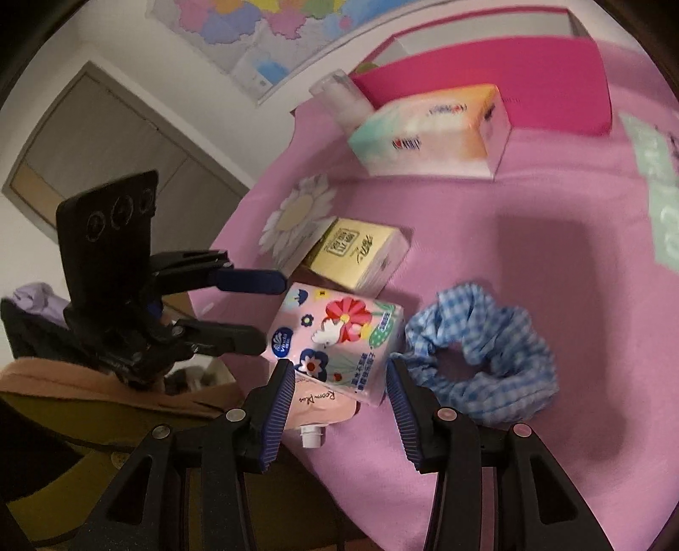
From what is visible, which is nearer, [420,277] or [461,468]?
[461,468]

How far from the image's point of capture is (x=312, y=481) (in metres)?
0.134

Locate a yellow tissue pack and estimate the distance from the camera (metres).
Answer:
[361,254], 0.172 metres

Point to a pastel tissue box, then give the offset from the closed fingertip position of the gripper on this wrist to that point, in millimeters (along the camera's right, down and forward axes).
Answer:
(429, 132), offset (61, -154, 21)

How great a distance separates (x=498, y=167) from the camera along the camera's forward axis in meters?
0.158

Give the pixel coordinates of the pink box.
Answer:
(488, 81)

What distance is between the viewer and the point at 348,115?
218 millimetres

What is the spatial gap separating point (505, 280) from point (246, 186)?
62.88 inches

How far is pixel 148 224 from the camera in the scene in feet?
0.506

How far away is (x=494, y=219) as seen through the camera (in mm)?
146

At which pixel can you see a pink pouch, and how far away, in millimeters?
[323,403], 155 millimeters

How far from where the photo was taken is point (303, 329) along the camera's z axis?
0.146 metres

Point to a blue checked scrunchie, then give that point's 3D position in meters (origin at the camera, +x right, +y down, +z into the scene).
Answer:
(484, 360), at (0.064, 0.028, 0.102)

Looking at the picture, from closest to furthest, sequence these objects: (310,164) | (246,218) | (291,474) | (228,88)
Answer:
(291,474)
(310,164)
(246,218)
(228,88)

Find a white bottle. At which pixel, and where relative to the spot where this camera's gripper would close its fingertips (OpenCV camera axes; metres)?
[344, 98], offset (0.002, -0.236, 0.076)

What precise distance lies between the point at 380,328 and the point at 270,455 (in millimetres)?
81

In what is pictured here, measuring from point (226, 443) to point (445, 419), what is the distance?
6.8cm

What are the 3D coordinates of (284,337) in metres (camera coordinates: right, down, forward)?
(-0.033, 0.023, 0.148)

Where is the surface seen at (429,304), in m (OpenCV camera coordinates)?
(0.053, 0.004, 0.151)

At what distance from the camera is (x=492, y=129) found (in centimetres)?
13.8

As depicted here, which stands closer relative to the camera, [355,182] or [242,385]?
[242,385]

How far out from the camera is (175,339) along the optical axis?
11.6 cm

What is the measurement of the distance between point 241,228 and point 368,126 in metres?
0.319
